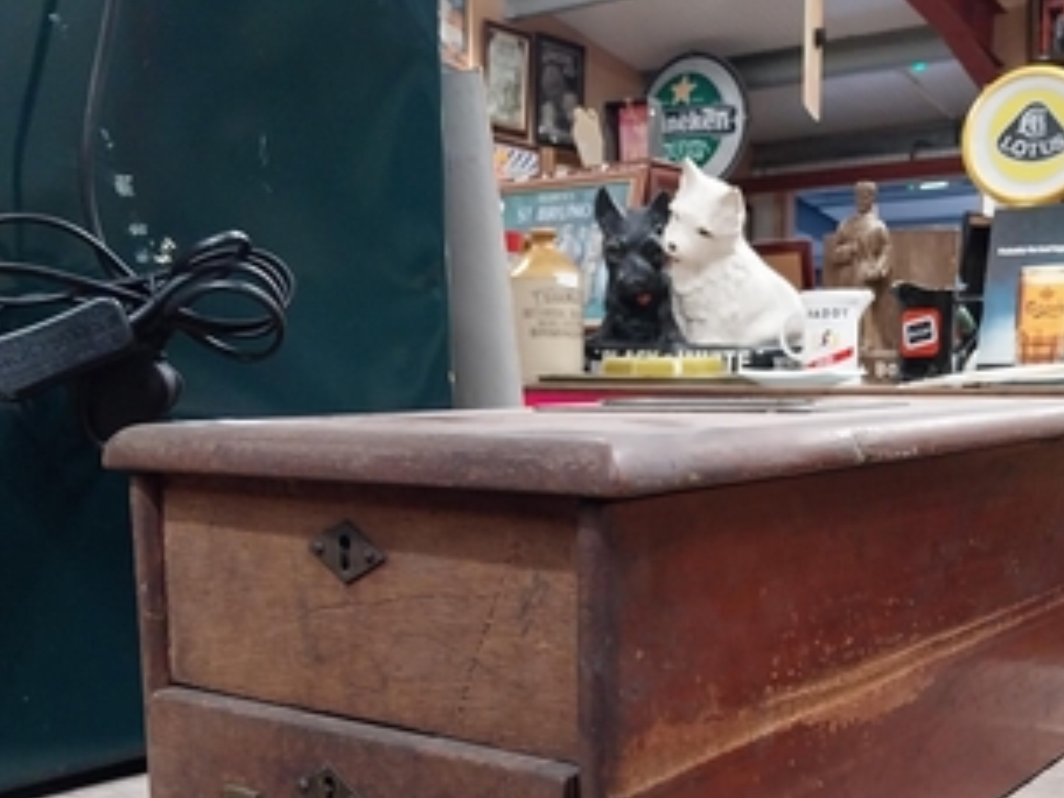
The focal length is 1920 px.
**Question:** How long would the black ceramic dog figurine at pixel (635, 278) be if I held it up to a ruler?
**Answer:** around 19cm

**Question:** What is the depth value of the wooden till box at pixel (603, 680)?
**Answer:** around 86cm

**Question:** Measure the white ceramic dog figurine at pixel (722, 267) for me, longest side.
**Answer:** around 23cm

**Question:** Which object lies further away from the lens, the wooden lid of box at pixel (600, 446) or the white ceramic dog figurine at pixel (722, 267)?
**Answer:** the white ceramic dog figurine

